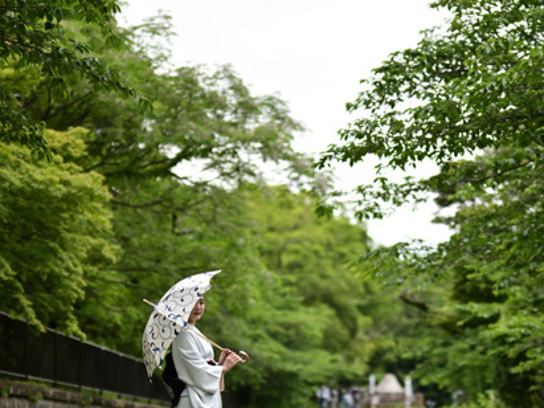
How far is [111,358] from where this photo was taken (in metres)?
26.5

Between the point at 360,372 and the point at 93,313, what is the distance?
140ft

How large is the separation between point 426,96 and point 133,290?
1496 centimetres

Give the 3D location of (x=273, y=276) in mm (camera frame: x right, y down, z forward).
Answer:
(51, 2275, 31579)

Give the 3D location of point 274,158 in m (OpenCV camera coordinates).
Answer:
(0.10, -1.30, 29.41)

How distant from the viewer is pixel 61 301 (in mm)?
19160

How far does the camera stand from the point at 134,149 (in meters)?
27.5

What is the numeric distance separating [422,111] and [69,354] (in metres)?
11.4

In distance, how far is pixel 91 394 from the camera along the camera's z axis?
23.3 metres

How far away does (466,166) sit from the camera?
1484cm

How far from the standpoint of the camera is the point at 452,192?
53.4ft

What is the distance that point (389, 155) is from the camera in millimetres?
15170

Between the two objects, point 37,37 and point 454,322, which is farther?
point 454,322

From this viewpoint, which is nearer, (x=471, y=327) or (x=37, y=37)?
(x=37, y=37)

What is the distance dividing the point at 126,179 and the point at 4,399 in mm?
11463

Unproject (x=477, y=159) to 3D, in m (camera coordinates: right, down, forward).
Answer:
(3.23, -0.70, 15.73)

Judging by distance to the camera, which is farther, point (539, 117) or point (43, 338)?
point (43, 338)

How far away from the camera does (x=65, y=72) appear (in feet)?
36.8

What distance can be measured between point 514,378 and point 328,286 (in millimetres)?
33631

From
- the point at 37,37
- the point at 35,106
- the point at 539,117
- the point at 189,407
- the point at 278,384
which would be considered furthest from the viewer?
the point at 278,384

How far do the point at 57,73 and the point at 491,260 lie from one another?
7.54m

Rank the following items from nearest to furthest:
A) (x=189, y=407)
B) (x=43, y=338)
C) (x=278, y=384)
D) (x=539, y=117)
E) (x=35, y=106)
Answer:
(x=189, y=407), (x=539, y=117), (x=43, y=338), (x=35, y=106), (x=278, y=384)

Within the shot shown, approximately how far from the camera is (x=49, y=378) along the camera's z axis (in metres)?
20.8
